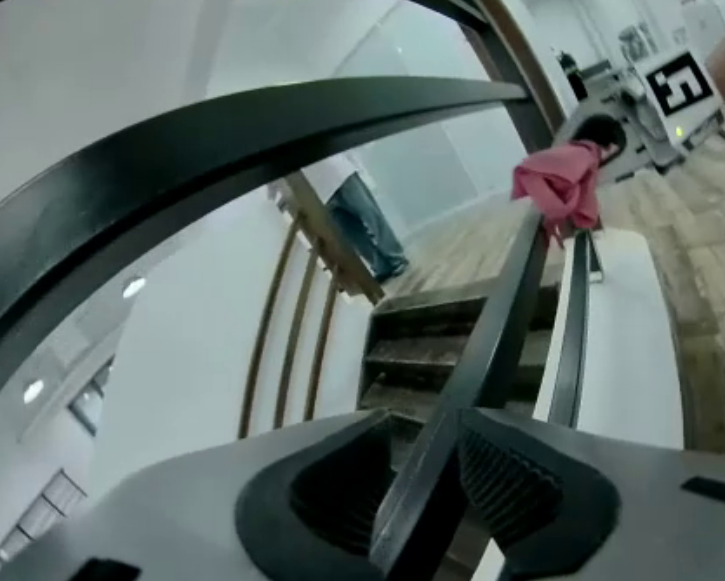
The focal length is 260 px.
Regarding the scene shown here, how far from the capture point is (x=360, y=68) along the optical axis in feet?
8.756

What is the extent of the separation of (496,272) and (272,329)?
4.253 feet

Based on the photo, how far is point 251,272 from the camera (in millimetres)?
1580

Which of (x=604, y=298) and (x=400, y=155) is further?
(x=400, y=155)

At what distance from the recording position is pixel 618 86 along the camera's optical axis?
13.7cm

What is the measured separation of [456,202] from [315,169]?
1900 mm

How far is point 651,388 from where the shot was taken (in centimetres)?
25.7

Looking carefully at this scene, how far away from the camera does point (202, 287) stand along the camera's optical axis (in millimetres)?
1431

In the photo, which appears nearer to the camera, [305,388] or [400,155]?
[305,388]

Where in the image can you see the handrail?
[499,317]

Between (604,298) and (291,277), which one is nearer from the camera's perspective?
(604,298)

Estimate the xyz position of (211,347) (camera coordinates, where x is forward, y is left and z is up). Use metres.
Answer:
(1.399, 0.832, -0.306)

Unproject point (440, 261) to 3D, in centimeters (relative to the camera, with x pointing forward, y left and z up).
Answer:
(184.5, -56.5, 21.1)

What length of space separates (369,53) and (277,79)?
1187 millimetres

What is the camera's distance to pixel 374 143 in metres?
3.232

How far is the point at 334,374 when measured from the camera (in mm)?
1691

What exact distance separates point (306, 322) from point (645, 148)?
1.694 meters

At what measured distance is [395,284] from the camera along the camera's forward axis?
2.042 m
